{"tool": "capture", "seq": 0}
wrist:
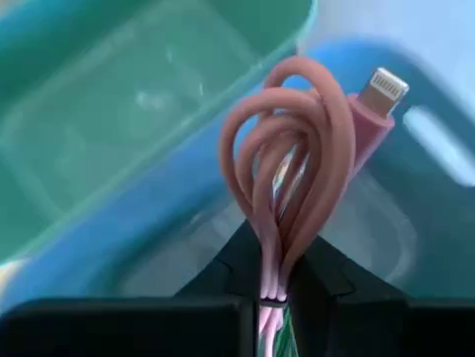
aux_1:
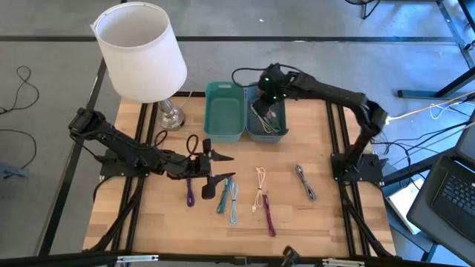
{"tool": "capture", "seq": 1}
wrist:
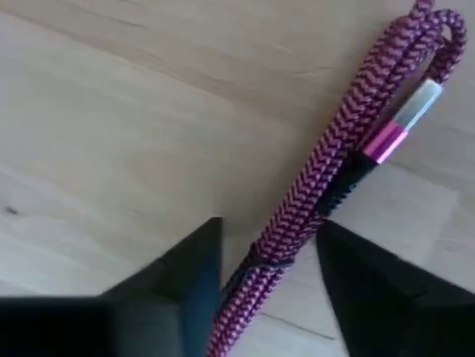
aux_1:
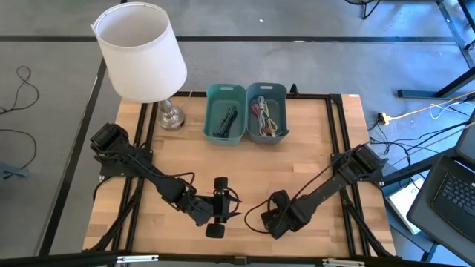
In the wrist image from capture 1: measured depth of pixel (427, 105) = 8.8 cm.
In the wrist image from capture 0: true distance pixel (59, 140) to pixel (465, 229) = 32.7 cm.
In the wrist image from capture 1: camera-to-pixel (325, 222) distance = 10.1 cm.
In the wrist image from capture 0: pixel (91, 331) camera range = 3.4 cm.
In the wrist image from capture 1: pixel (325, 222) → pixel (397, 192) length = 2.4 cm.
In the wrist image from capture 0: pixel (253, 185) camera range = 8.2 cm.
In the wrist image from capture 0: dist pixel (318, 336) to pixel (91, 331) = 5.1 cm.
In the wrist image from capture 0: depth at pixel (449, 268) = 22.2 cm.
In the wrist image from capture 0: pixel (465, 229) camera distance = 21.3 cm.
